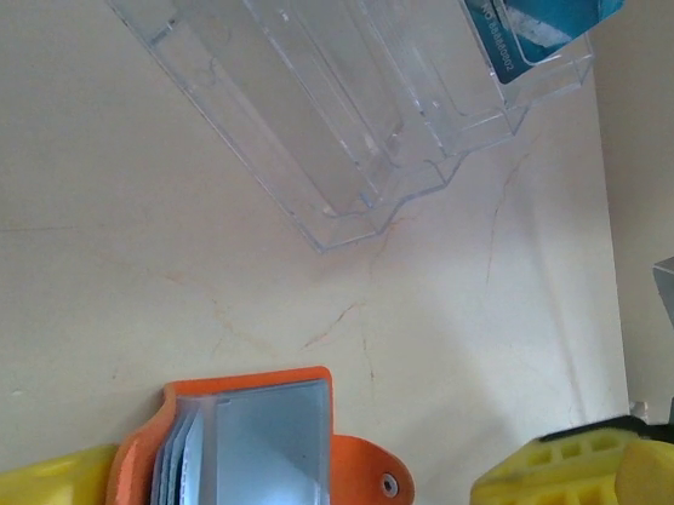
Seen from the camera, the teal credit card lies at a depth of 18.1 cm.
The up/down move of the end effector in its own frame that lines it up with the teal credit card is 8.3 cm up.
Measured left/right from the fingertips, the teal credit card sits 5.5 cm to the right.
